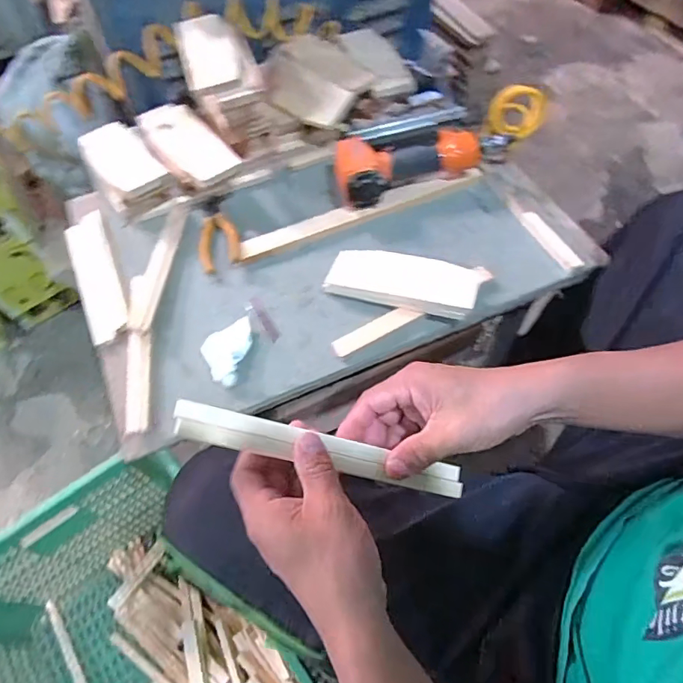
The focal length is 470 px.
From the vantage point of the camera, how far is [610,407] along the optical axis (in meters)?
0.356

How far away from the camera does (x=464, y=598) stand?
0.388 meters

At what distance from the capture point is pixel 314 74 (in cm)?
76.6

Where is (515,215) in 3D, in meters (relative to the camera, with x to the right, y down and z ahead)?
(0.244, -0.177, 0.688)

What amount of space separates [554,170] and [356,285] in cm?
110.1

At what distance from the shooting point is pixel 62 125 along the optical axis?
0.948 metres

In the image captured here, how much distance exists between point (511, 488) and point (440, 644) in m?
0.159

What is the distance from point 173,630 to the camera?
0.785 m

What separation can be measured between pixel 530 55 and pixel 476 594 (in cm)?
189.6

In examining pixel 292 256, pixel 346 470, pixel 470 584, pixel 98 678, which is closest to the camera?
pixel 346 470

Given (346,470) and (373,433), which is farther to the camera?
(373,433)

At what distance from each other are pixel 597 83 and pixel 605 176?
0.443 m

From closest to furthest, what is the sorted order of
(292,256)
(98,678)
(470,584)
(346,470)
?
(346,470)
(470,584)
(292,256)
(98,678)

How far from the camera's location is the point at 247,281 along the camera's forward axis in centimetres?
64.6

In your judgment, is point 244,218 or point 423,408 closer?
point 423,408

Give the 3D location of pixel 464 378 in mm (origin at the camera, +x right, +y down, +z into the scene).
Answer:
(93, 28, 361)

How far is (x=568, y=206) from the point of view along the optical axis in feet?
4.468

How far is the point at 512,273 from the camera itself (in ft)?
2.071

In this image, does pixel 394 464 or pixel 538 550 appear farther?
pixel 538 550

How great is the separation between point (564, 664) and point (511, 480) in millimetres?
166

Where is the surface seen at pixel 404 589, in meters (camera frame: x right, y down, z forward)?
(0.052, 0.208, 0.392)

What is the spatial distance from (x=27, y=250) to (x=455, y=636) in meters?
1.119

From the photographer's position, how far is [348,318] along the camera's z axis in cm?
61.3
